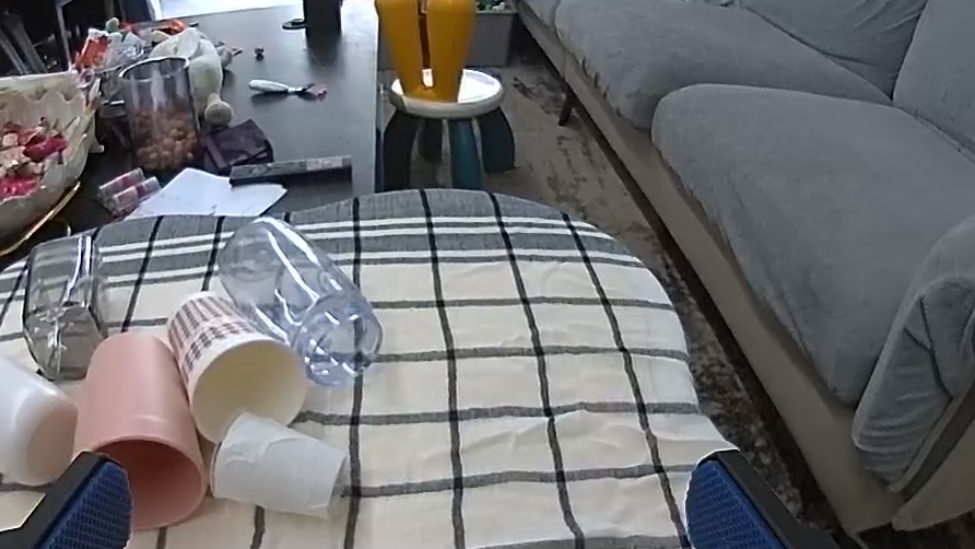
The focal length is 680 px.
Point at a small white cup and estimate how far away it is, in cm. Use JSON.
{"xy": [279, 463], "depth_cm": 32.9}
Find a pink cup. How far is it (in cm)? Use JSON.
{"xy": [140, 427], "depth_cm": 31.0}
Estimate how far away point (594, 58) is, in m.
1.378
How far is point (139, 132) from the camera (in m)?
0.857
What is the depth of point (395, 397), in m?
0.418
